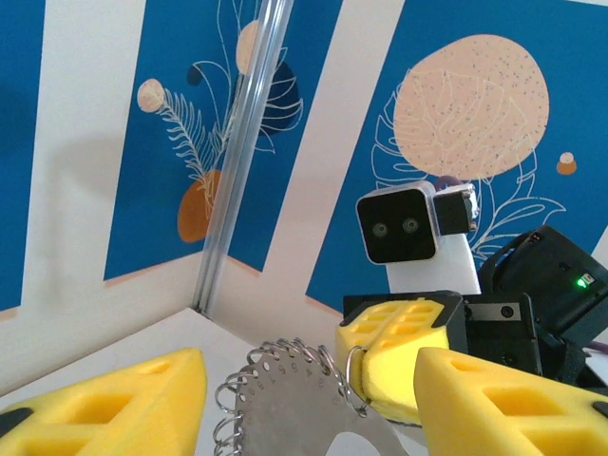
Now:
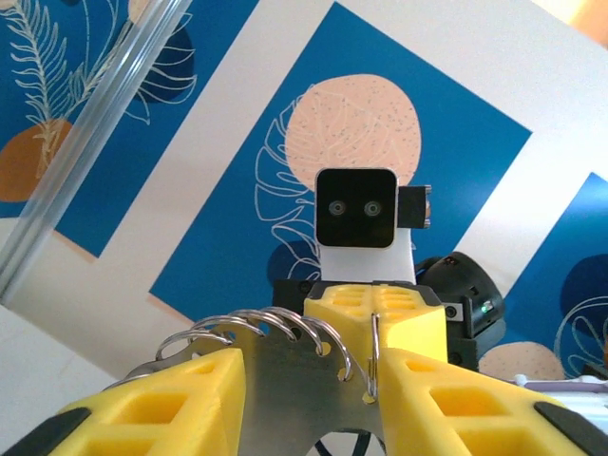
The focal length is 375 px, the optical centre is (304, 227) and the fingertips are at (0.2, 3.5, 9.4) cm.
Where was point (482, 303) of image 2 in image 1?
[578, 278]
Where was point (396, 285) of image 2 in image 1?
[432, 298]
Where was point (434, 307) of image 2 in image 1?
[435, 328]
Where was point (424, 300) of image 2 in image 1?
[435, 320]
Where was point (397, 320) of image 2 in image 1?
[386, 349]
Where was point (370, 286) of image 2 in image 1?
[406, 302]
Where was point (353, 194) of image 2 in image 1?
[391, 214]
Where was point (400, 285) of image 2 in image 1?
[435, 298]
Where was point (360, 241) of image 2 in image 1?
[408, 256]
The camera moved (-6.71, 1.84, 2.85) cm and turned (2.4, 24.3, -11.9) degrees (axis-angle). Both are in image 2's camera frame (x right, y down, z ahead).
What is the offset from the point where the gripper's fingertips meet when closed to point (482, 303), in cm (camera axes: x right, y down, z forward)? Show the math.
Same point in image 1: (578, 278)
Lens distortion: small
Corrected for the turn = (578, 278) rotated by (-2.4, -24.3, 11.9) degrees = (371, 316)
Disparity in x = 371 - 482 = -111 px
Pixels from centre = 371 - 304 = 67 px
Depth = (focal length * move right - pixels from centre * move ahead) / disparity = (375 * (-6.71) - 67 * 2.85) / (-111) = (-2516.25 - 190.95) / (-111) = -2707.2 / (-111) = 24.4 cm
Right of the camera = (x - centre x) * depth / focal length = (482 - 304) * 24.4 / 375 = 11.6 cm
Down from the camera = (y - centre y) * depth / focal length = (303 - 227) * 24.4 / 375 = 4.9 cm
Offset = (right, down, depth) - fingertips = (11.6, 4.9, 24.4) - (0.2, 3.5, 9.4) = (11.4, 1.4, 15.0) cm
Would closing now pinch that exact spot? no
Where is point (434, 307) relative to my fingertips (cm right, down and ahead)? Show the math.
Same point in image 1: (435, 328)
Lens distortion: small
Corrected for the turn = (435, 328) rotated by (-2.4, -24.3, 11.9) degrees = (248, 348)
Disparity in x = 248 - 434 = -186 px
Pixels from centre = 248 - 304 = -56 px
Depth = (focal length * move right - pixels from centre * move ahead) / disparity = (375 * (-6.71) - (-56) * 2.85) / (-186) = (-2516.25 - (-159.6)) / (-186) = -2356.65 / (-186) = 12.7 cm
Right of the camera = (x - centre x) * depth / focal length = (434 - 304) * 12.7 / 375 = 4.4 cm
Down from the camera = (y - centre y) * depth / focal length = (307 - 227) * 12.7 / 375 = 2.7 cm
Offset = (right, down, depth) - fingertips = (4.4, 2.7, 12.7) - (0.2, 3.5, 9.4) = (4.2, -0.8, 3.3) cm
Would closing now pinch that exact spot? no
